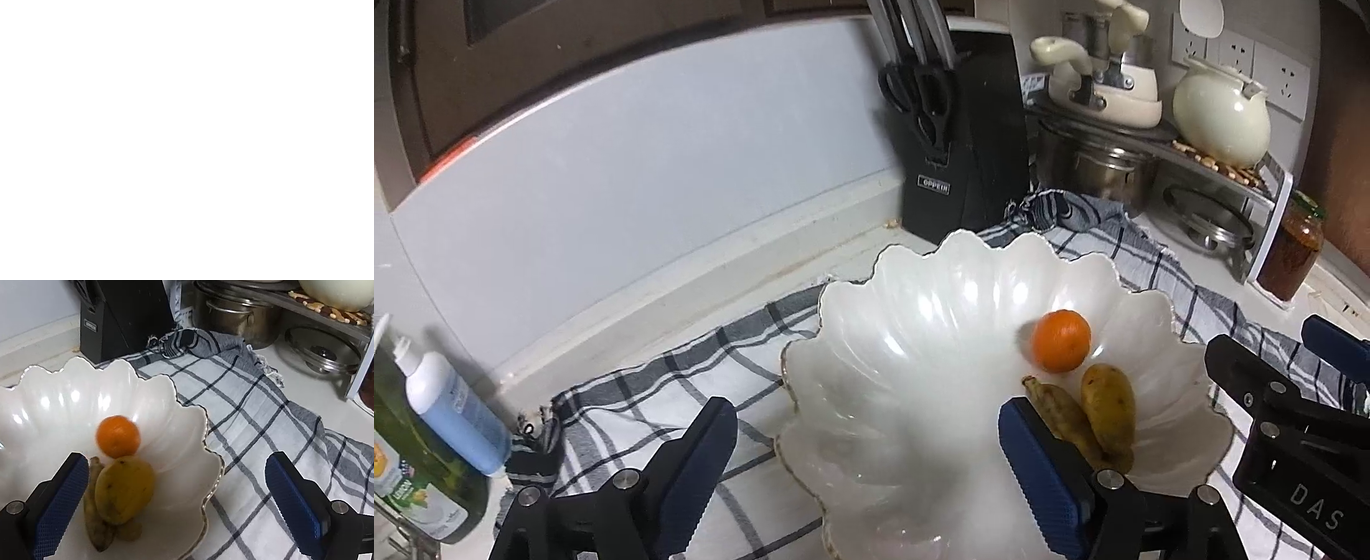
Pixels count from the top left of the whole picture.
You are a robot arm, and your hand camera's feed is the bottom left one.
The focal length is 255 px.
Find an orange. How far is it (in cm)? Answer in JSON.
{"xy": [118, 436], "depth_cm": 25.4}
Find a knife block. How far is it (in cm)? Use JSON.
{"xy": [128, 287], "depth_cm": 36.1}
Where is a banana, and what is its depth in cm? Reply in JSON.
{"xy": [99, 529], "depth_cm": 17.8}
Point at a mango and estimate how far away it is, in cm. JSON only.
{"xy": [125, 490], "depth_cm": 18.8}
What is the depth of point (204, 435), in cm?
23.1
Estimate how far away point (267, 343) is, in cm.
49.1
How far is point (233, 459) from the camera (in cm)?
28.2
